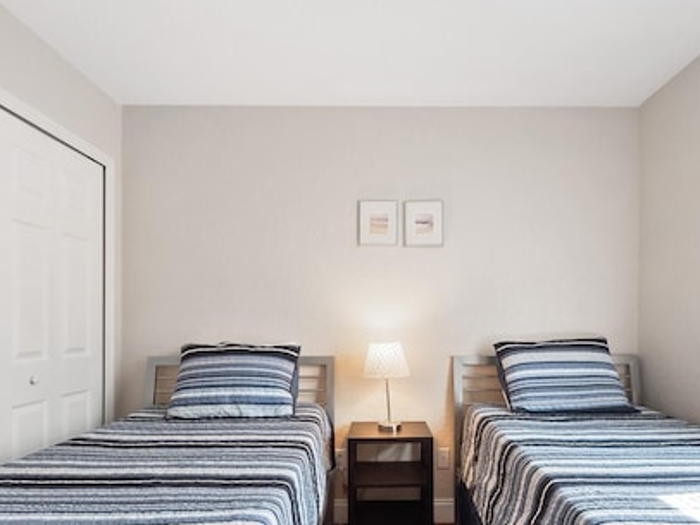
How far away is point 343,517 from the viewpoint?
326 cm

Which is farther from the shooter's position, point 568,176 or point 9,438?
point 568,176

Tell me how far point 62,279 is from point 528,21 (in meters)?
2.38

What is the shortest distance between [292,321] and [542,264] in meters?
1.48

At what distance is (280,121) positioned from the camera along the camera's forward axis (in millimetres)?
3500

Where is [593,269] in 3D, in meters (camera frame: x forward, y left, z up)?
(3.34, -1.43, -0.04)

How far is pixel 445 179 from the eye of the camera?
11.2 ft

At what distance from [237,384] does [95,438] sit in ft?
2.35

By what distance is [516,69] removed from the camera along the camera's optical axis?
2.91m

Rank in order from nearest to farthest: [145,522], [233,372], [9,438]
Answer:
[145,522] → [9,438] → [233,372]

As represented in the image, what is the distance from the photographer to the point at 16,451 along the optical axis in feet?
8.12

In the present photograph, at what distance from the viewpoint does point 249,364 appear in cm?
304

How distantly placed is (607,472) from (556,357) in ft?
4.31

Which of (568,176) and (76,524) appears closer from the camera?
(76,524)

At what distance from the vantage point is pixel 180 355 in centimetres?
335

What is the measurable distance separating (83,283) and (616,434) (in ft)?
8.64

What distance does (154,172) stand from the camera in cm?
352

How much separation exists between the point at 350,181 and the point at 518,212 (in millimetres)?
983

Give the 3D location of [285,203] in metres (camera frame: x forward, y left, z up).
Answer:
(3.45, 0.36, 0.33)

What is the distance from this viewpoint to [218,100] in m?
3.45

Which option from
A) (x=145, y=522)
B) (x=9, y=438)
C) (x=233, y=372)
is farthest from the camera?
(x=233, y=372)

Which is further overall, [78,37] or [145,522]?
[78,37]

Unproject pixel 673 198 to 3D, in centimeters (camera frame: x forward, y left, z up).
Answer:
(297, -168, 33)
